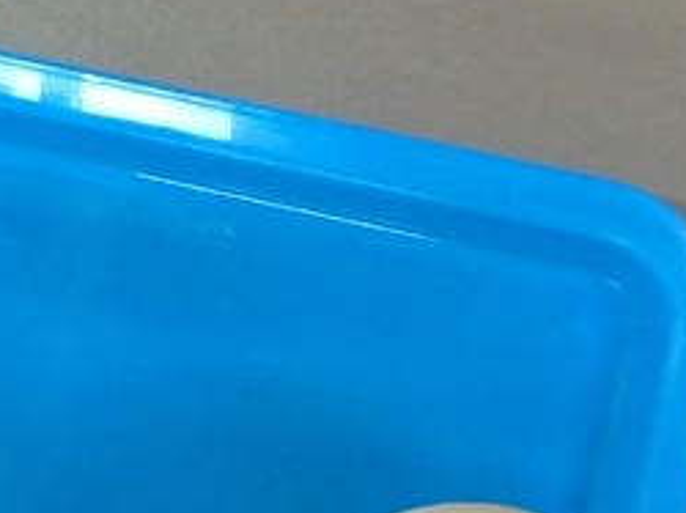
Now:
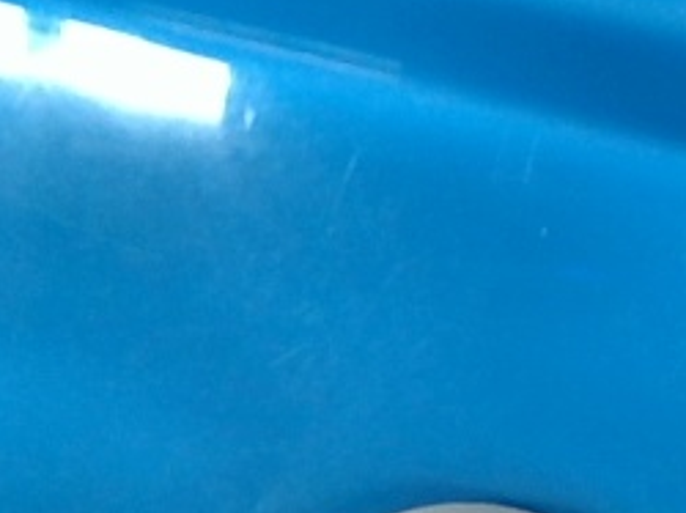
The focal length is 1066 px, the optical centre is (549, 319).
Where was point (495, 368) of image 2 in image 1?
[356, 358]
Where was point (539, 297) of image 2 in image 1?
[377, 319]
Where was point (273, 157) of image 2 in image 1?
[236, 249]
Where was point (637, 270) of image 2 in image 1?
[428, 304]
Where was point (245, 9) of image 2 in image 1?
[217, 175]
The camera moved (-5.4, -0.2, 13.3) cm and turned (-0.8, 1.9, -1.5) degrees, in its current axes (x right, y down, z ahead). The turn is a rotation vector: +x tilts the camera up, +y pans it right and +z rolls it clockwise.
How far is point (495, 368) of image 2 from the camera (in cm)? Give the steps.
In image 1: (356, 358)
Lens distortion: small
Without the rotation = (356, 358) rotated by (0.8, -1.9, 1.5) degrees = (319, 338)
Parallax in x = 319 - 495 = -176 px
Pixels from centre = 319 - 549 = -230 px
Depth = (focal length * move right - pixels from centre * move ahead) / parallax = (1066 * (-5.4) - (-230) * 13.3) / (-176) = (-5756.4 - (-3059)) / (-176) = -2697.4 / (-176) = 15.3 cm
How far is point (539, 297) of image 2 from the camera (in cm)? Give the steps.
In image 1: (377, 319)
Lens distortion: small
Without the rotation = (377, 319) rotated by (0.8, -1.9, 1.5) degrees = (341, 299)
Parallax in x = 341 - 539 = -198 px
Pixels from centre = 341 - 549 = -208 px
Depth = (focal length * move right - pixels from centre * move ahead) / parallax = (1066 * (-5.4) - (-208) * 13.3) / (-198) = (-5756.4 - (-2766.4)) / (-198) = -2990 / (-198) = 15.1 cm
